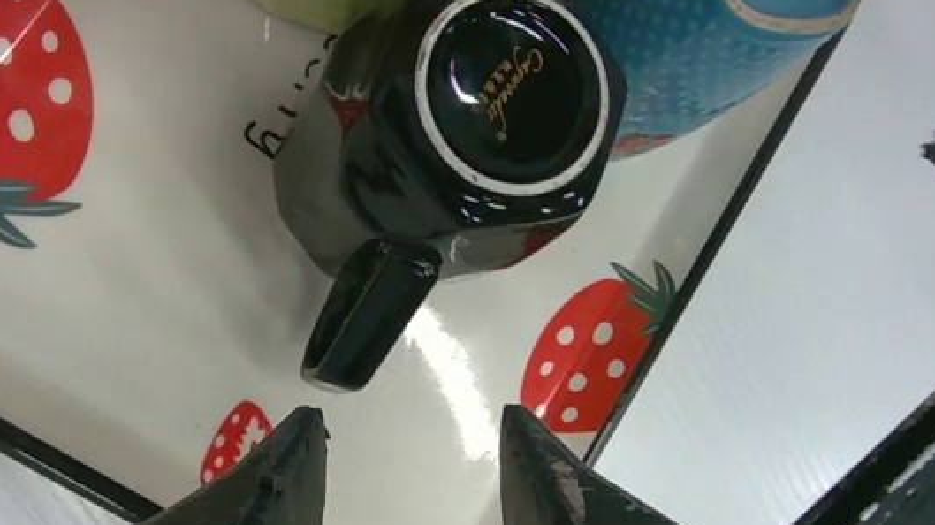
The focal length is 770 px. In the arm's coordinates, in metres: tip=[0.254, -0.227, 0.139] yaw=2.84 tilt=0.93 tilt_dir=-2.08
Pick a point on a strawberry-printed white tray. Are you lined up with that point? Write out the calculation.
Strawberry-printed white tray: at (41, 266)
Where the gripper would land if lowered straight down: (344, 394)
Offset right in the image ≈ -0.090 m
Offset up in the image ≈ 0.039 m
Image right, in the arm's axes = (cos(yaw), sin(yaw)) = (cos(2.84), sin(2.84)) = (-0.955, 0.297)
Image up, in the arm's axes = (-sin(yaw), cos(yaw)) = (-0.297, -0.955)
Move = offset right · image right + offset up · image up = -0.090 · (-0.955, 0.297) + 0.039 · (-0.297, -0.955) = (0.074, -0.064) m
Goal = tip + move = (0.254, -0.227) + (0.074, -0.064) = (0.328, -0.291) m
Length of the move = √(0.074² + (-0.064)²) = 0.098 m
Lined up (within 0.02 m)? 0.098 ≥ 0.02, so no
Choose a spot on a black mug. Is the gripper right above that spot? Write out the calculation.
Black mug: at (448, 147)
Where the gripper would land if lowered straight down: (344, 394)
Offset right in the image ≈ 0.012 m
Offset up in the image ≈ 0.057 m
Image right, in the arm's axes = (cos(yaw), sin(yaw)) = (cos(2.84), sin(2.84)) = (-0.955, 0.297)
Image up, in the arm's axes = (-sin(yaw), cos(yaw)) = (-0.297, -0.955)
Move = offset right · image right + offset up · image up = 0.012 · (-0.955, 0.297) + 0.057 · (-0.297, -0.955) = (-0.028, -0.051) m
Goal = tip + move = (0.254, -0.227) + (-0.028, -0.051) = (0.226, -0.278) m
Length of the move = √((-0.028)² + (-0.051)²) = 0.058 m
Lined up (within 0.02 m)? 0.058 ≥ 0.02, so no
